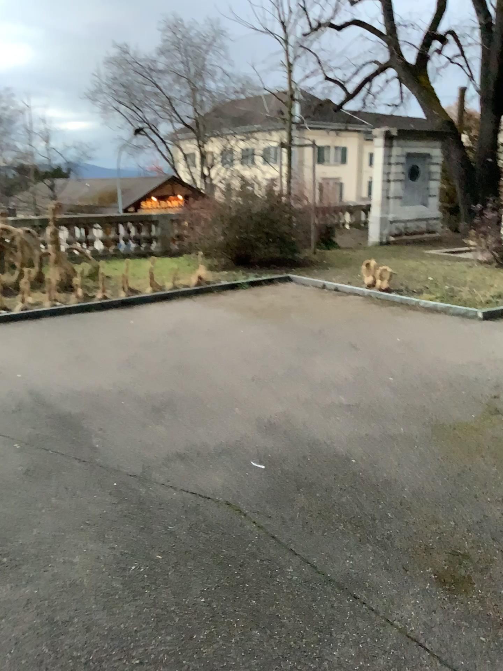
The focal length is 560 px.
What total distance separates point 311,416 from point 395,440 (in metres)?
0.58

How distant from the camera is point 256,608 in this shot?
6.63ft

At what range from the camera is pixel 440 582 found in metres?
2.13

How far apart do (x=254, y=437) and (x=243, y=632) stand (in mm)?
1508

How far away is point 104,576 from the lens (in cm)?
218

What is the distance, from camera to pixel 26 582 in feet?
7.10

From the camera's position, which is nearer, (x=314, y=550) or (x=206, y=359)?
(x=314, y=550)

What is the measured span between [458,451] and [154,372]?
7.97 feet

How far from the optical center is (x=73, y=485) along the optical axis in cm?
286

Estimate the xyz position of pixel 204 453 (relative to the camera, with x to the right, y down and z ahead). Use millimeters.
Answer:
(-264, 718, 3195)

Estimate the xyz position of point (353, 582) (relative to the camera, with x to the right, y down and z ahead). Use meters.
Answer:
(0.40, 0.97, 2.13)

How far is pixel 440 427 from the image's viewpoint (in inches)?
136

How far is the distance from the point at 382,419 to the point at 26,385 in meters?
2.68

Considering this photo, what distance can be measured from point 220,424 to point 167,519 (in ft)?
3.45

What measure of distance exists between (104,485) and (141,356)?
217cm

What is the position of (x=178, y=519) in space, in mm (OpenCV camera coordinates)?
(-332, 876, 2559)

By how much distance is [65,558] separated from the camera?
2295 mm

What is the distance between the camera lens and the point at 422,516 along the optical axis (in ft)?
8.35

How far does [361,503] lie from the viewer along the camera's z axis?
266 centimetres
